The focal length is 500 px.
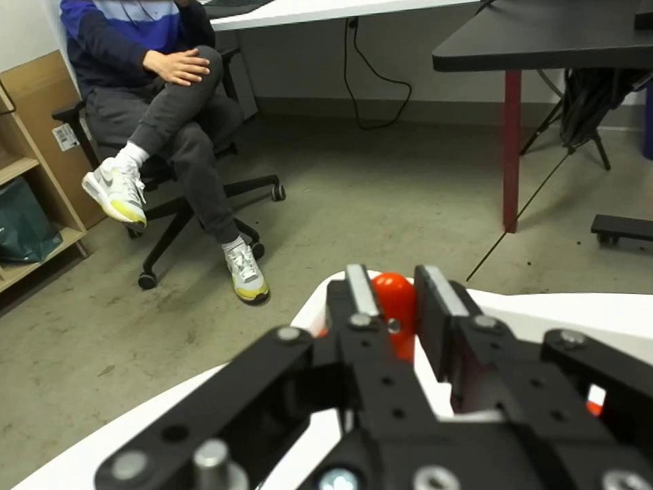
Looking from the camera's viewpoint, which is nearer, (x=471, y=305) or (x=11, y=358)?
(x=471, y=305)

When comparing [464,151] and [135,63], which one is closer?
[135,63]

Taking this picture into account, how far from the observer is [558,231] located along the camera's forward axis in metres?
1.682

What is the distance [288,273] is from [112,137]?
2.454 feet

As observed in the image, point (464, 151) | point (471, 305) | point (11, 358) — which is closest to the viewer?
point (471, 305)

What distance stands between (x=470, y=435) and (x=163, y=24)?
1.925 metres

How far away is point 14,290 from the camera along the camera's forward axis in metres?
2.044

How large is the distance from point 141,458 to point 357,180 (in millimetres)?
2175

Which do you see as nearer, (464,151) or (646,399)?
(646,399)

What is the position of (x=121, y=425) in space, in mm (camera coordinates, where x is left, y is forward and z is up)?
(149, 354, -131)

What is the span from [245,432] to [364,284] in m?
0.067

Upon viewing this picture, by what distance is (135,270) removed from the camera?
6.455 ft

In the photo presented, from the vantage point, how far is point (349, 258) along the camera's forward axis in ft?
5.764

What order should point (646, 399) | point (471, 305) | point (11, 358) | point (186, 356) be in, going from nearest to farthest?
point (646, 399), point (471, 305), point (186, 356), point (11, 358)

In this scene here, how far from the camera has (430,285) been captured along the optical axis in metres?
0.156

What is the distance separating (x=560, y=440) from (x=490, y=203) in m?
1.875

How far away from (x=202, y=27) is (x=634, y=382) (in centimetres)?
188.4

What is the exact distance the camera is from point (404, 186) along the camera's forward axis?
209.4 centimetres

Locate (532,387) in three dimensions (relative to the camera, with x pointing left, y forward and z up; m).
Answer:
(-0.040, 0.100, -0.028)

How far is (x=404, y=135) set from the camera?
2513 mm

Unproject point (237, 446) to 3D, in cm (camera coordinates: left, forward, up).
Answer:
(1.7, 9.5, -3.9)

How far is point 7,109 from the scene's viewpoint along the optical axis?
1.771 meters

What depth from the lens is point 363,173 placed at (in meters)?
2.263
